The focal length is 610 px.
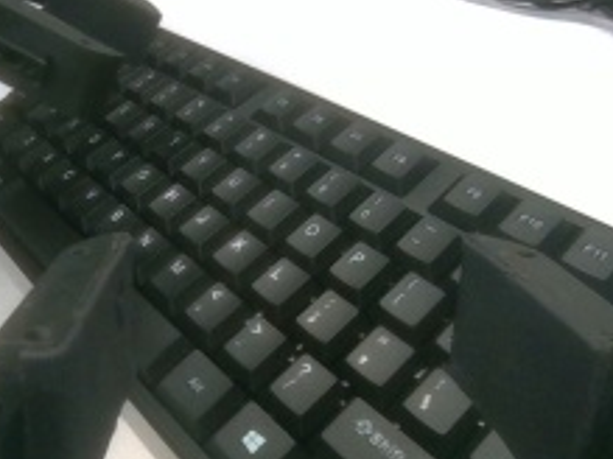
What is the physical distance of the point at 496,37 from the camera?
0.285 m

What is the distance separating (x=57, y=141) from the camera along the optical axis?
254mm

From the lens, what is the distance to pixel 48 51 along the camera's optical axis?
16.8cm

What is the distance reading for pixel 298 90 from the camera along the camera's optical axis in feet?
0.808

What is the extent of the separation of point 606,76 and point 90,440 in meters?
0.247

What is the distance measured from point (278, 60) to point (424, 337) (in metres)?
0.182

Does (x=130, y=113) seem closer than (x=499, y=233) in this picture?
No

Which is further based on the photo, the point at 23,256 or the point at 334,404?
the point at 23,256

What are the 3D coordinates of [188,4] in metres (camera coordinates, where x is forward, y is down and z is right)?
(0.355, -0.133, -0.070)

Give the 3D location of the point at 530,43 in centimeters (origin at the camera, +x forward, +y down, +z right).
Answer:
(27.7, -8.1, 9.6)

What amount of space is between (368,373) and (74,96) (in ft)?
0.379

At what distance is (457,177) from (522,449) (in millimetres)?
128

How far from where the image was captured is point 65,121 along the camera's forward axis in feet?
0.859

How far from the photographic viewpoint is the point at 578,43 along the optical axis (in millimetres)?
272

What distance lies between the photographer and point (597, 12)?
284mm

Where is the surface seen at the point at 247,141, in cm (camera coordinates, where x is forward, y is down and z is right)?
(22.7, -3.3, -2.2)

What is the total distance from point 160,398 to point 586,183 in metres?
0.158

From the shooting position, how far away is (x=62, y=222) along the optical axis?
219 millimetres

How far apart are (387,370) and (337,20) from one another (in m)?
0.213

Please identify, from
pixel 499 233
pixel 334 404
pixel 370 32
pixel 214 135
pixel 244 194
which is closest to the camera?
pixel 334 404

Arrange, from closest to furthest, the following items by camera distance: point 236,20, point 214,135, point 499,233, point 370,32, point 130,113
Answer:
1. point 499,233
2. point 214,135
3. point 130,113
4. point 370,32
5. point 236,20

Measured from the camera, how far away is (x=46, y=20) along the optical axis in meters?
0.166

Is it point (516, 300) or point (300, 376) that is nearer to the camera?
point (516, 300)
